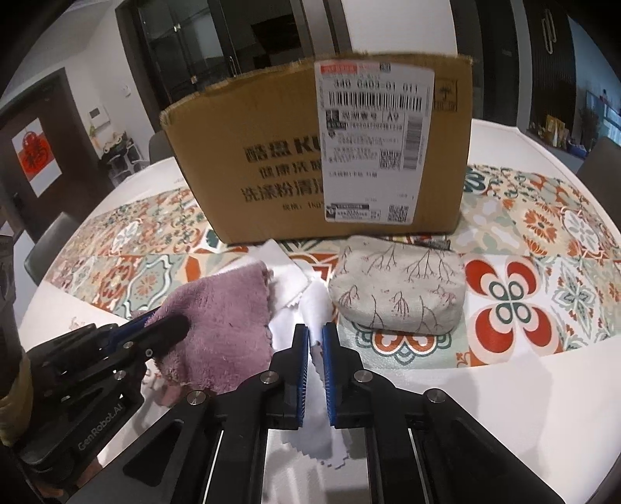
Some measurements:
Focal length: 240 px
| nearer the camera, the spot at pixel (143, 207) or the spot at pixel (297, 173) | the spot at pixel (297, 173) |
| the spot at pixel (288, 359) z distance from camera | 3.7 inches |
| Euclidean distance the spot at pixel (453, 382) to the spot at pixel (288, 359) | 4.0 inches |
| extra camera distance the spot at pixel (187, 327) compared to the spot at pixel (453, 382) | 0.9 inches |
